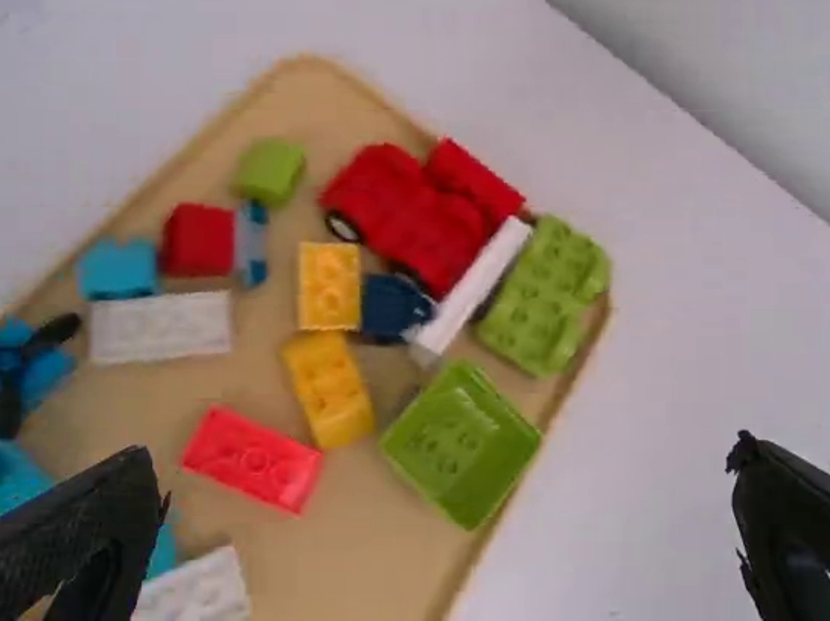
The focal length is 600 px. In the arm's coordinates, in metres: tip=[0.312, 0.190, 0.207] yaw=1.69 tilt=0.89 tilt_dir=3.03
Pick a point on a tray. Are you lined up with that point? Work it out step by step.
Tray: at (378, 554)
Where the gripper would land, going straight down: (324, 503)
Gap right in the picture: about 0.029 m
Gap up in the picture: about -0.025 m
Picture right, in the arm's axes = (cos(yaw), sin(yaw)) = (cos(1.69), sin(1.69)) = (-0.119, 0.993)
Picture up, in the arm's axes = (-sin(yaw), cos(yaw)) = (-0.993, -0.119)
Move = gap right * picture right + gap up * picture up = 0.029 * (-0.119, 0.993) + (-0.025) * (-0.993, -0.119) = (0.021, 0.032) m
Target = tip + move = (0.312, 0.190) + (0.021, 0.032) = (0.333, 0.222) m
Length of the move = sqrt(0.021^2 + 0.032^2) = 0.038 m
Lined up (within 0.02 m)? 0.038 >= 0.02, so no
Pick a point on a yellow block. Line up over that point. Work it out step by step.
Yellow block: at (329, 388)
Where the gripper would land, going straight down: (324, 503)
Gap right in the picture: about -0.004 m
Gap up in the picture: about 0.055 m
Picture right, in the arm's axes = (cos(yaw), sin(yaw)) = (cos(1.69), sin(1.69)) = (-0.119, 0.993)
Picture up, in the arm's axes = (-sin(yaw), cos(yaw)) = (-0.993, -0.119)
Move = gap right * picture right + gap up * picture up = -0.004 * (-0.119, 0.993) + 0.055 * (-0.993, -0.119) = (-0.054, -0.011) m
Target = tip + move = (0.312, 0.190) + (-0.054, -0.011) = (0.258, 0.179) m
Length of the move = sqrt((-0.054)^2 + (-0.011)^2) = 0.055 m
Lined up before the move (within 0.02 m)? 0.055 >= 0.02, so no
